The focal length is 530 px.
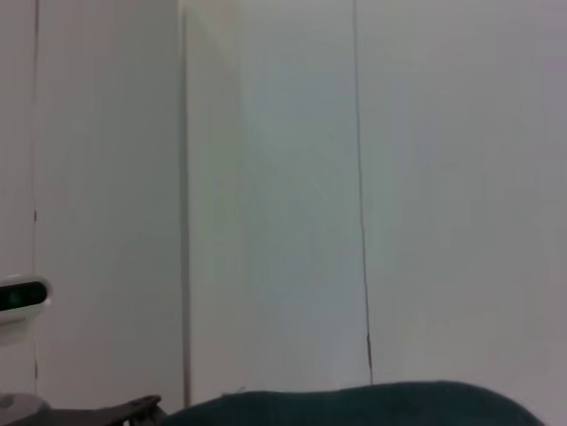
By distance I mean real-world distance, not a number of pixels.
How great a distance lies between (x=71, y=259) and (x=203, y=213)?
314 millimetres

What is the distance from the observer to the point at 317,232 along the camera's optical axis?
781mm

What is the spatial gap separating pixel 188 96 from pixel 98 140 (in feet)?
0.747

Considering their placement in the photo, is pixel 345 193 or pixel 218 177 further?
pixel 218 177

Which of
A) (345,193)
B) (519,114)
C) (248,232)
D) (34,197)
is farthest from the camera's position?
(34,197)

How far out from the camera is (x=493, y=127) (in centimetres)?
52.3

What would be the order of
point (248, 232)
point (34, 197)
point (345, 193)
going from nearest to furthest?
1. point (345, 193)
2. point (248, 232)
3. point (34, 197)

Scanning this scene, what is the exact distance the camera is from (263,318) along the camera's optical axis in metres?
0.928

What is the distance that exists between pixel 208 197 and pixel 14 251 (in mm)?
433

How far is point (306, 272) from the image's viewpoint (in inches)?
31.84

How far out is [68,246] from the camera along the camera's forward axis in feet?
3.916

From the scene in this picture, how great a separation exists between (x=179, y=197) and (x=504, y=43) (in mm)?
903

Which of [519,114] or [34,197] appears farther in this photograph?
[34,197]

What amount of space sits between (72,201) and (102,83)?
28.0 cm

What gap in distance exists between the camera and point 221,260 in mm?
1078

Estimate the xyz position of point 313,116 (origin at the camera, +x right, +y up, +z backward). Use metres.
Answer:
(0.035, 0.143, -0.783)

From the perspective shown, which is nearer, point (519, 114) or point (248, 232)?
point (519, 114)

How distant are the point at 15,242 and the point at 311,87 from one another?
764 millimetres

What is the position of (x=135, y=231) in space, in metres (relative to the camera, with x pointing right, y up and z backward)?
(-0.354, -0.038, -1.243)

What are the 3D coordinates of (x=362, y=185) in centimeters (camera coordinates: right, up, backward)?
(9.5, 3.7, -69.2)

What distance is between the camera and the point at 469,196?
549mm

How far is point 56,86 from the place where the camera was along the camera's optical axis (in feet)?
3.984

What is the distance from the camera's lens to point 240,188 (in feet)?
3.263
